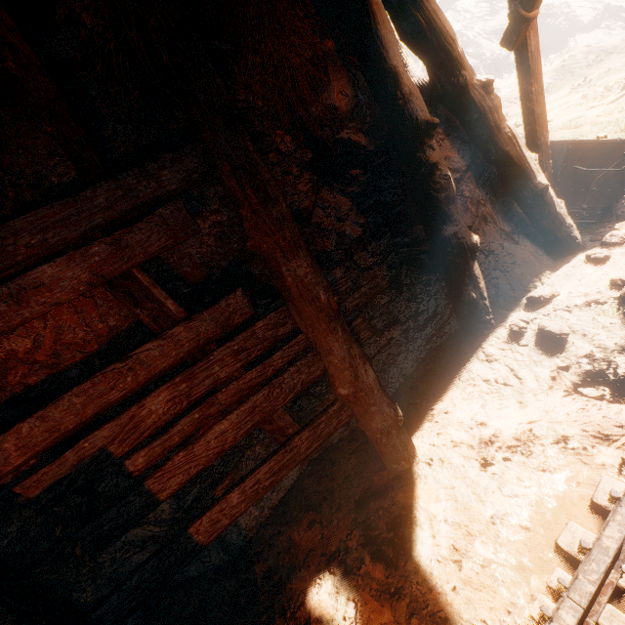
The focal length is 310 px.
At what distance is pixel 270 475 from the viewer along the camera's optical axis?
260 centimetres

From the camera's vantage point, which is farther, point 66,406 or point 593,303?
point 593,303

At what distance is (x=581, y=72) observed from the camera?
2541 centimetres

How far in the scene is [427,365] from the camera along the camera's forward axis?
388cm

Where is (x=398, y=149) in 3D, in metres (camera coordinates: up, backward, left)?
(1.64, -3.14, -0.87)

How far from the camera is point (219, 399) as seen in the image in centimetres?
237

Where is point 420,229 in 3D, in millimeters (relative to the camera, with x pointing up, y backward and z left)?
(966, -3658, -1263)

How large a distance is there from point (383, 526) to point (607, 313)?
3186 millimetres

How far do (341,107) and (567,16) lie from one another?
55376mm

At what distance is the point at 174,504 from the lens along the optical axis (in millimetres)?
2939

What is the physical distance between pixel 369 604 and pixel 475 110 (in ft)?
15.1

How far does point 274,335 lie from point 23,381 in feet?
5.73

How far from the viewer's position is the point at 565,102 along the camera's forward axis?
20797 mm

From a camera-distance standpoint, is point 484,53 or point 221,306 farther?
point 484,53

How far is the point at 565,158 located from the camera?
4703 millimetres

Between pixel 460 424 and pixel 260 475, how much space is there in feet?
6.53

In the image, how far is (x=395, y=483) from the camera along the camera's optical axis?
2.86 meters

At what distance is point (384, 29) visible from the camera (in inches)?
109

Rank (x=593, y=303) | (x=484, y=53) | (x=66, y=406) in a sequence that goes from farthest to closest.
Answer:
(x=484, y=53) > (x=593, y=303) > (x=66, y=406)

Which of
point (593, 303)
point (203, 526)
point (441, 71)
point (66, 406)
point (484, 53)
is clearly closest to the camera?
point (66, 406)

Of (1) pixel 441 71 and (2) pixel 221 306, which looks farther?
(1) pixel 441 71

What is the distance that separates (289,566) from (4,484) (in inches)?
91.4

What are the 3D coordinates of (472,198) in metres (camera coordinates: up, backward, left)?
(1.40, -3.85, -1.97)
